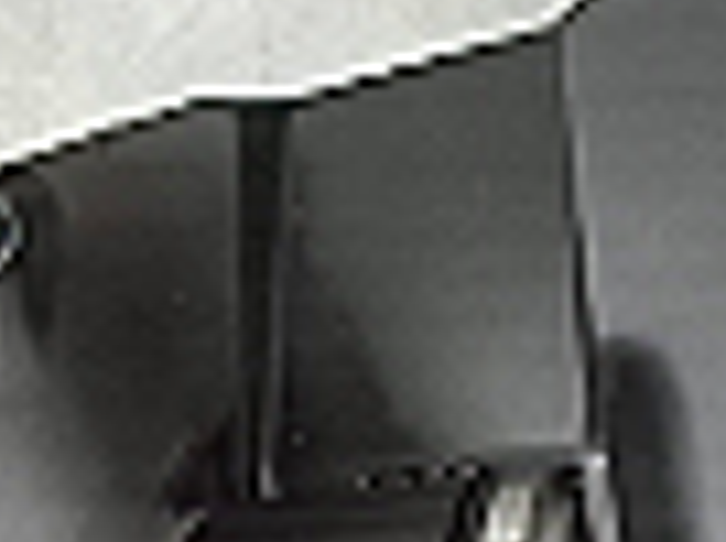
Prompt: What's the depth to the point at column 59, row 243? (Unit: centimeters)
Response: The camera is 60.4 centimeters from the point at column 59, row 243.

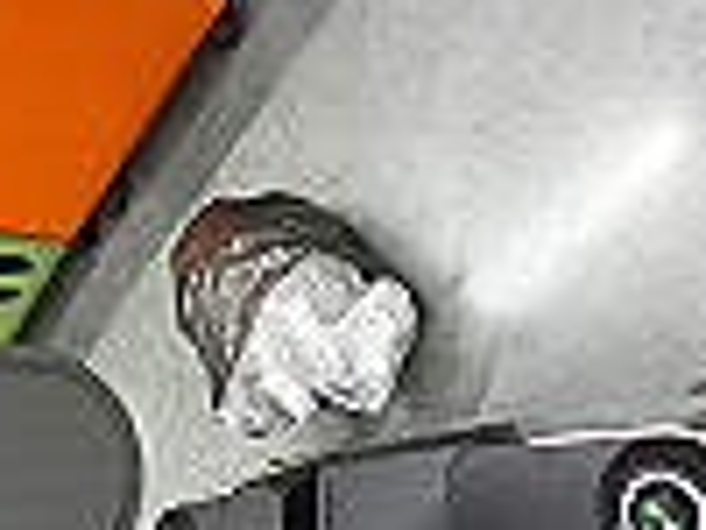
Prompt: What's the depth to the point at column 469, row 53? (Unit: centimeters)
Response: The camera is 87.6 centimeters from the point at column 469, row 53.

